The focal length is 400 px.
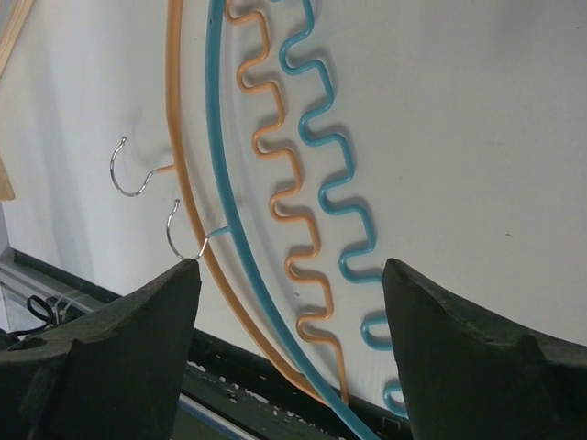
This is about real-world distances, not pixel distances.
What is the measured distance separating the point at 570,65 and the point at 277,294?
0.764 feet

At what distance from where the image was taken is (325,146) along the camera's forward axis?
0.846ft

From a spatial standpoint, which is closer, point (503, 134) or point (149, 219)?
point (503, 134)

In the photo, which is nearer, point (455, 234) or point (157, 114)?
point (455, 234)

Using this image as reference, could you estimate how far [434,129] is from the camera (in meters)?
0.215

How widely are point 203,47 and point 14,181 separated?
0.450 m

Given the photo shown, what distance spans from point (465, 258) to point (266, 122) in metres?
0.160

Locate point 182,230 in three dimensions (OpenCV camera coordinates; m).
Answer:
(-0.103, 0.010, 0.367)

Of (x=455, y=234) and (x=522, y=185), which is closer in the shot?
(x=522, y=185)

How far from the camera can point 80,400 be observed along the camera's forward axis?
65 millimetres

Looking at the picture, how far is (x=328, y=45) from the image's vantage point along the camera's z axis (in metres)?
0.240

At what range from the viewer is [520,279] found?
20.5 centimetres

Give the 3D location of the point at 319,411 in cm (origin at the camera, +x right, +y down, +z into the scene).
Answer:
(2.1, 15.3, 31.6)

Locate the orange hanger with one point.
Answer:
(176, 110)

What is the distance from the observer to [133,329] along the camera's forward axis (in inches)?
3.41

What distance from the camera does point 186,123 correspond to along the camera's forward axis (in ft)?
1.096

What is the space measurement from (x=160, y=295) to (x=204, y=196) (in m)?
0.242

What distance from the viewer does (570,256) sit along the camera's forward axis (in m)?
0.190
